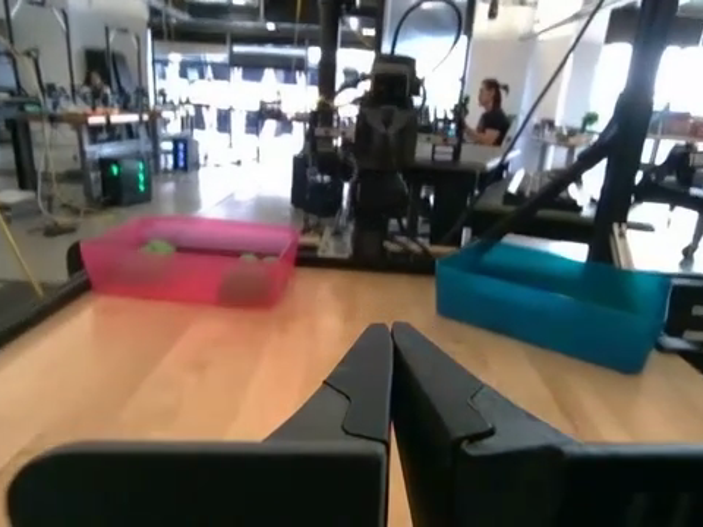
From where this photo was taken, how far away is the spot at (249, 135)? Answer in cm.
473.2
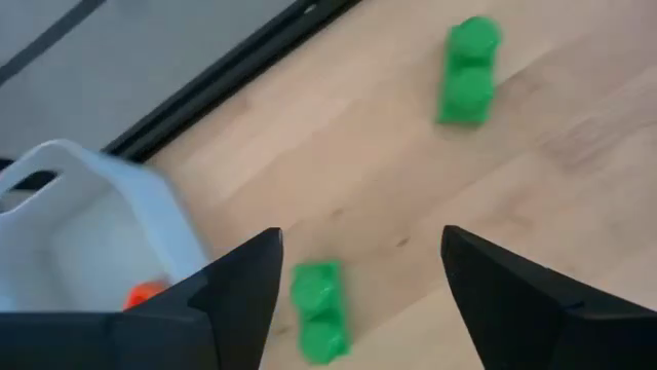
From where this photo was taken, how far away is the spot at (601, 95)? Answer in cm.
22.0
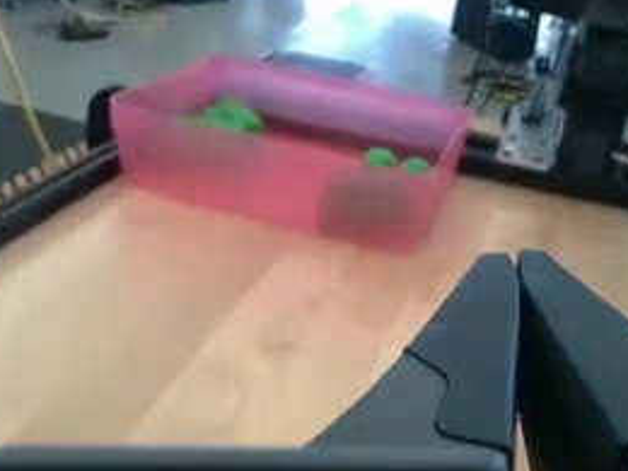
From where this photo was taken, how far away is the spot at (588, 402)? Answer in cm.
6.5
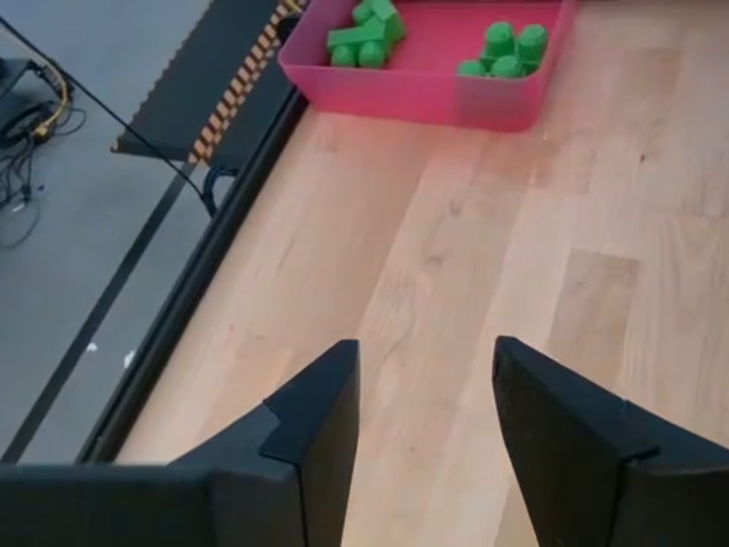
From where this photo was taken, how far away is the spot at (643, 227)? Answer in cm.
35.7
